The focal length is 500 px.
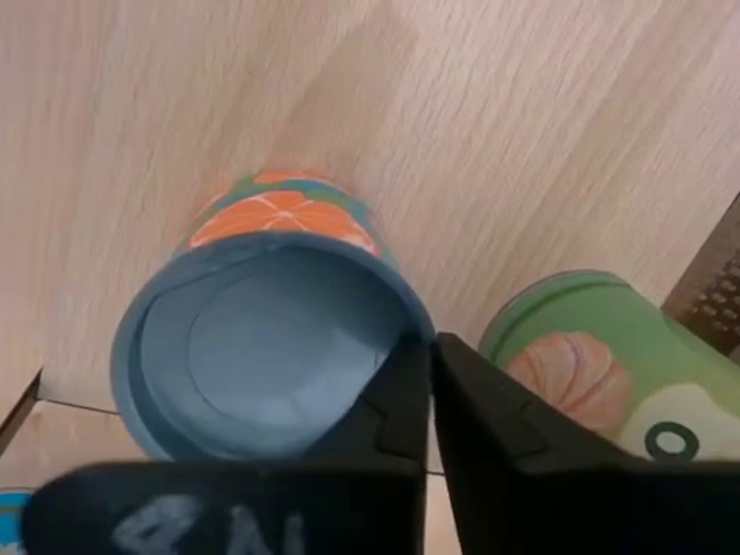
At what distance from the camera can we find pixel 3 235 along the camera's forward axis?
177mm

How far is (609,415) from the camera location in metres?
0.122

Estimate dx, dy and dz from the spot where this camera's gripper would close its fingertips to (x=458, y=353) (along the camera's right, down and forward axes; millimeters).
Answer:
(6, -4, -15)

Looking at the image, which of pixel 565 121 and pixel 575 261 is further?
pixel 575 261

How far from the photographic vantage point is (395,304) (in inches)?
4.30

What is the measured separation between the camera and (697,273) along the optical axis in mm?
219

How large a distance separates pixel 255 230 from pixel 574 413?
95mm

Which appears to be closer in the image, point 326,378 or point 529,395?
point 529,395

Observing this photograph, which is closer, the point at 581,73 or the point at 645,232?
the point at 581,73

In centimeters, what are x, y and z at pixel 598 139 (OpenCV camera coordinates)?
(7.1, -4.3, 15.3)

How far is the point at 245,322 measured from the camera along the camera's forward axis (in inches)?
4.41

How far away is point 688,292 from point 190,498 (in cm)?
24.2

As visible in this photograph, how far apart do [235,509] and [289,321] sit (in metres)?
0.079

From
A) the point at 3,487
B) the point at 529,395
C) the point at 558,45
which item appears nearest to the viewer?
the point at 529,395

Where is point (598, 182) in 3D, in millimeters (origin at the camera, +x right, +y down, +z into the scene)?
(73, -30, 160)

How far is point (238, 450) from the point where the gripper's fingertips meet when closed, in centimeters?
4.7

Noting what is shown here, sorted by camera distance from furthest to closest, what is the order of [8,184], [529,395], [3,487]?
[3,487], [8,184], [529,395]

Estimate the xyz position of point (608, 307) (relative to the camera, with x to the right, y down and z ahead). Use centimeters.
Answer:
(7.4, 0.9, 15.5)

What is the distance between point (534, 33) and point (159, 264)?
12.5 cm

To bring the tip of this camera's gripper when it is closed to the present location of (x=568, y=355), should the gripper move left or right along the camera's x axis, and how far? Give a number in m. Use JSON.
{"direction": "right", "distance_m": 0.046}

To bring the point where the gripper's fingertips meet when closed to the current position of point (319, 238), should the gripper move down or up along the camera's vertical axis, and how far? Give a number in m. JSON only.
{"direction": "up", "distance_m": 0.026}

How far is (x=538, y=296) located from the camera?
16.7cm

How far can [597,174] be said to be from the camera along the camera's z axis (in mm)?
158

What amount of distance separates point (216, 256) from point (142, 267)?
65 millimetres

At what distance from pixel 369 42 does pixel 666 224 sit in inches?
4.65

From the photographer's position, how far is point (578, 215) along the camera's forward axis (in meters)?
0.163

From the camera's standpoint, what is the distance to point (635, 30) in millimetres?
141
